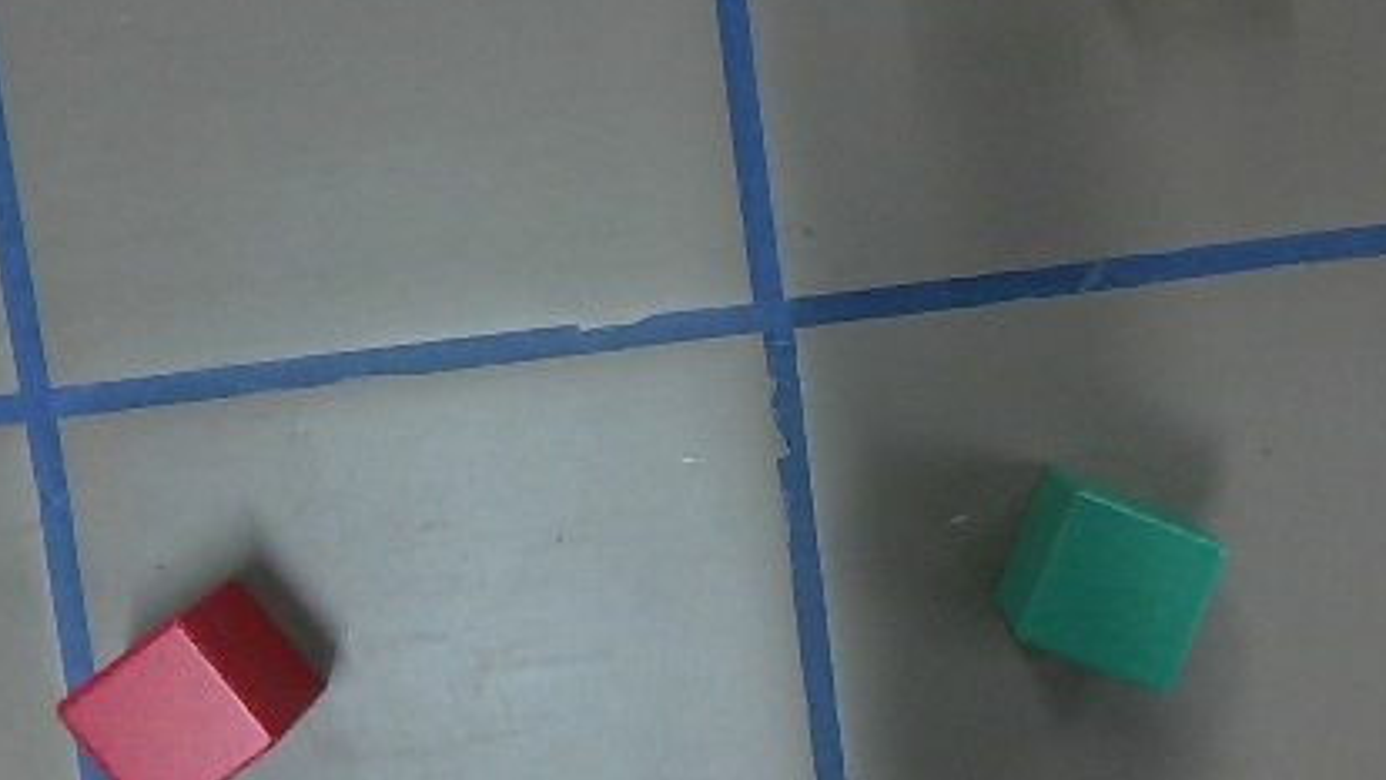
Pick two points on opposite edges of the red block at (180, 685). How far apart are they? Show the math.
Actual size ≈ 4.7 cm
Opposite edges: (144, 638), (242, 765)
Size in pixels = √((242 - 144)² + (765 - 638)²) = 160 px
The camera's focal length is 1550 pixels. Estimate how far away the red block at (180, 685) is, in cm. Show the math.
Depth = focal length · actual size / size in pixels = 1550 · 4.7 / 160 = 45.5 cm
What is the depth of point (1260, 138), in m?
0.497
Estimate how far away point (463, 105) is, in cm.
49.2
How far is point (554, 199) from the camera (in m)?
0.496
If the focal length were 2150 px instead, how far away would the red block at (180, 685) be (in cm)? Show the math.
Depth = focal length · actual size / size in pixels = 2150 · 4.7 / 160 = 63.2 cm
